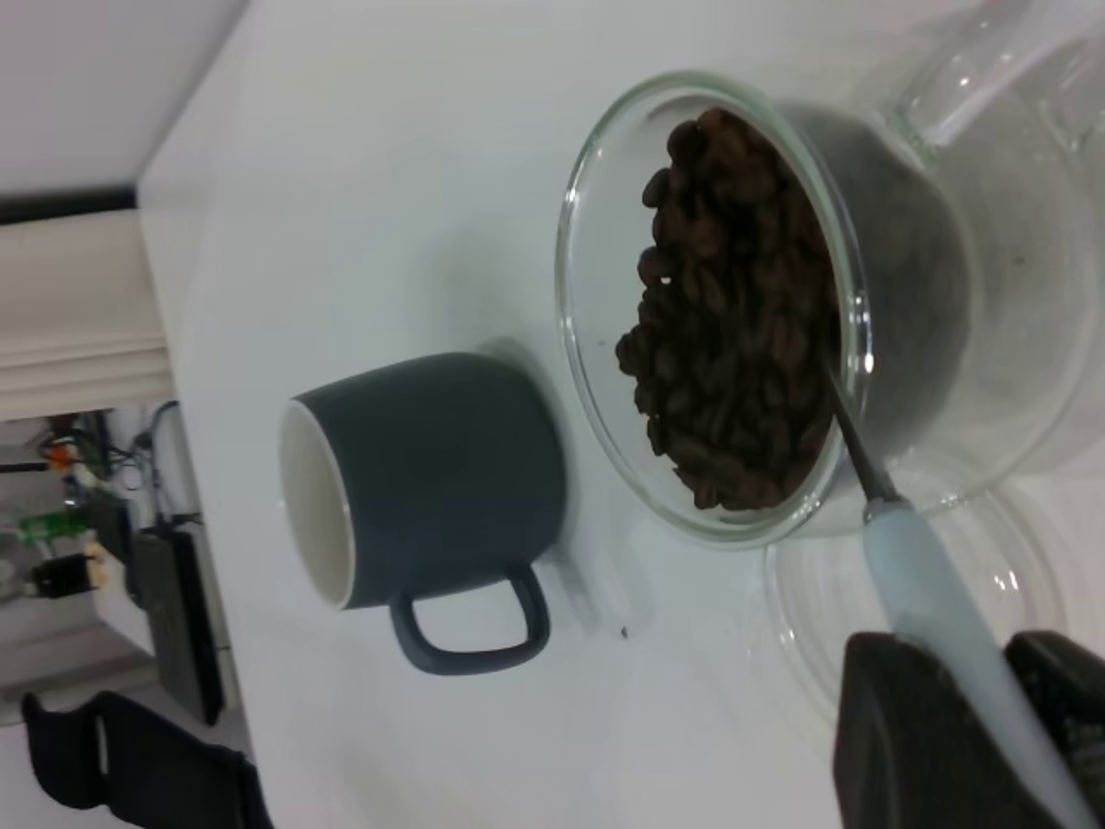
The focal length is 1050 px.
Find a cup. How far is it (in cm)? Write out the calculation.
Location: (423, 475)
Edges: (405, 364), (456, 674)
Size in the image = √((456 − 405)² + (674 − 364)²) = 314 px
True size ≈ 11.4 cm
Distance from the camera = focal length × true size ÷ size in the image = 1050 × 11.4 ÷ 314 = 38.1 cm
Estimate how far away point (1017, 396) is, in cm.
23.3
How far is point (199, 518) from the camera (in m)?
1.395
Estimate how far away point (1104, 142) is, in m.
0.206
